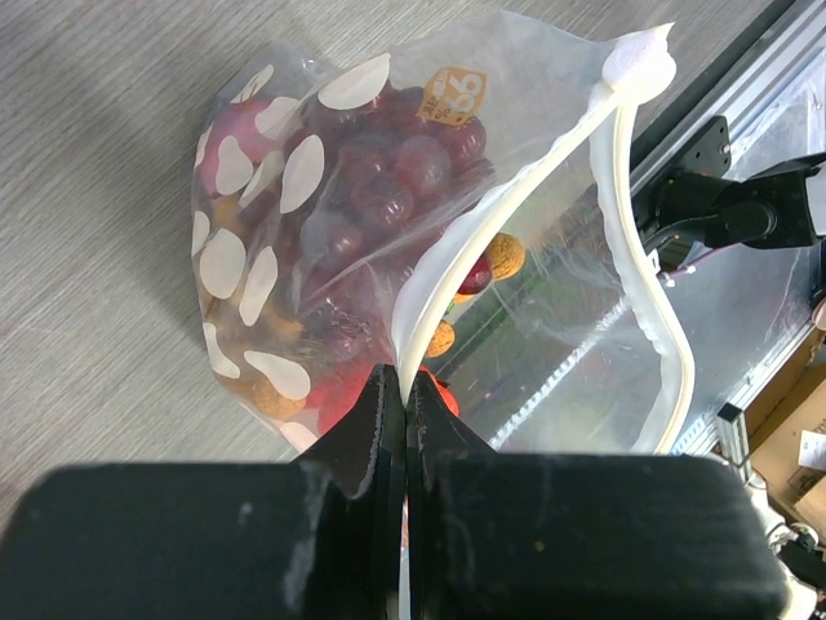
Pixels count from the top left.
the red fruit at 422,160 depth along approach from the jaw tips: 6.2 centimeters
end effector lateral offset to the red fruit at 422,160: 0.7 centimeters to the right
